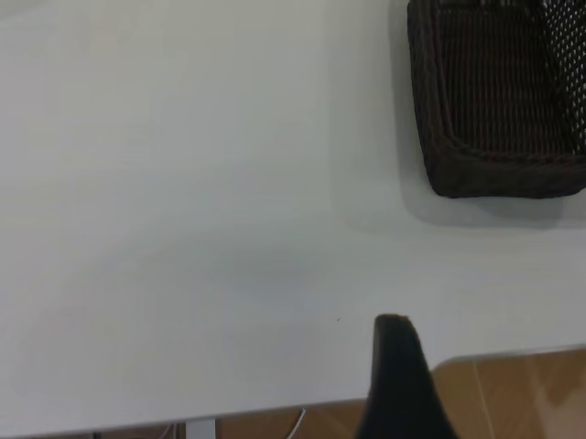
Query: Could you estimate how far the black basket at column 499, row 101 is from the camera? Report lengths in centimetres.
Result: The camera is 55.7 centimetres from the black basket at column 499, row 101.
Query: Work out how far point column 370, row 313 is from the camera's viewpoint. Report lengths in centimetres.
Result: Roughly 48.5 centimetres from the viewpoint.
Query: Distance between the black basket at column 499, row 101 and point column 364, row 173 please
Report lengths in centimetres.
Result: The distance is about 15.1 centimetres.
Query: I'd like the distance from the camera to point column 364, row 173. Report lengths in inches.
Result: 21.5 inches.
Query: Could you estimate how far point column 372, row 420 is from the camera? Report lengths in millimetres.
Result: Point column 372, row 420 sits about 85 millimetres away.
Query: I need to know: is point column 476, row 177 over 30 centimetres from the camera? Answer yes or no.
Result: yes
